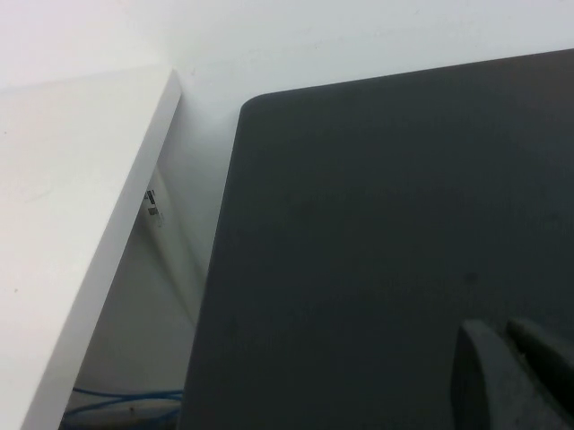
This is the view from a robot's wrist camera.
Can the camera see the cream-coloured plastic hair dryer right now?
no
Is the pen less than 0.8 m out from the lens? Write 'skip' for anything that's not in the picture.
skip
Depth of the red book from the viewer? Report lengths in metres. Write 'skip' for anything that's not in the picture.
skip
Point to a white shelf, then give the depth in metres. Write 'skip' for anything that's not in the picture.
(72,223), 0.433 m
